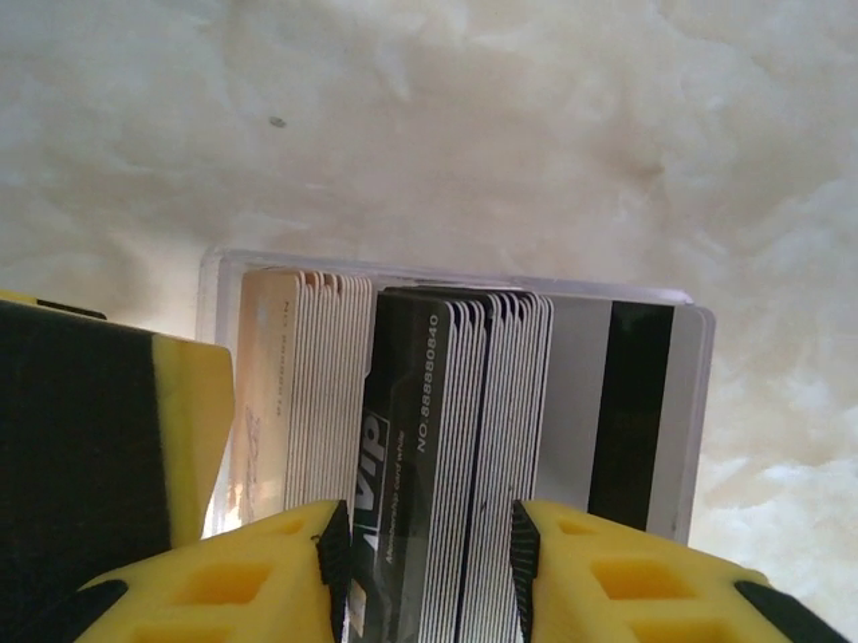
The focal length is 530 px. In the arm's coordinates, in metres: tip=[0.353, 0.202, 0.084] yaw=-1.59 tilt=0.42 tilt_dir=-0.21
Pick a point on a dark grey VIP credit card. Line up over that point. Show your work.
Dark grey VIP credit card: pixel (404, 394)
Going straight down, the gripper lands at: (429, 513)
Error right in the image: about -0.004 m
Error up in the image: about 0.022 m
Image right, in the arm's axes = (cos(yaw), sin(yaw)) = (cos(-1.59), sin(-1.59)) = (-0.019, -1.000)
Image up, in the arm's axes = (-sin(yaw), cos(yaw)) = (1.000, -0.019)
Move = error right * image right + error up * image up = -0.004 * (-0.019, -1.000) + 0.022 * (1.000, -0.019) = (0.022, 0.004) m
New position = tip + move = (0.353, 0.202) + (0.022, 0.004) = (0.375, 0.206) m
Length of the move = sqrt(0.022^2 + 0.004^2) = 0.022 m
Lined up already (within 0.02 m)? 0.022 >= 0.02, so no
